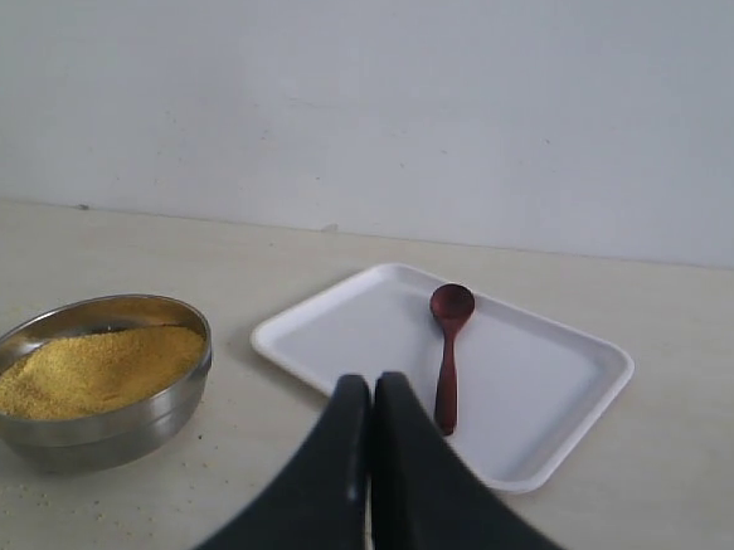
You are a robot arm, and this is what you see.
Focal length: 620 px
- I'm trying to tell which is farther from the camera, point (703, 222) or point (57, 403). Answer in a sentence.
- I think point (703, 222).
- Find the distance between point (244, 522) and the camera. Tell me briefly.
- Somewhere near 7.1 centimetres.
- So how far is point (698, 321) from point (163, 121)? Answer in a sentence.
- My estimate is 59.8 centimetres.
- Depth check: which is nearer the camera, point (722, 106) or point (163, 121)? Answer in a sentence.
- Point (722, 106) is closer.
- In terms of depth, which comes first from the camera: point (154, 347) or point (698, 321)? Tell me briefly.
- Going with point (154, 347).
- Q: distance between point (722, 106) and point (154, 347)? Tell me briefly.
- Roughly 52.9 centimetres.
